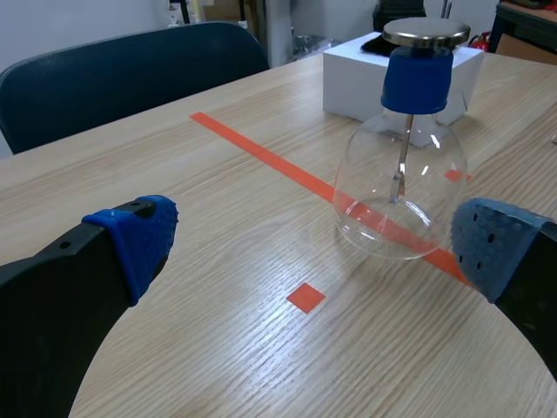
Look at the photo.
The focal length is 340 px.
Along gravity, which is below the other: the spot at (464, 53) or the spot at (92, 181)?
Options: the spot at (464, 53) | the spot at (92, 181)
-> the spot at (92, 181)
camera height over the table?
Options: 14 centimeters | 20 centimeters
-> 20 centimeters
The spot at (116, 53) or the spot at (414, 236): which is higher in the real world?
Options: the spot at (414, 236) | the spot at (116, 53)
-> the spot at (116, 53)
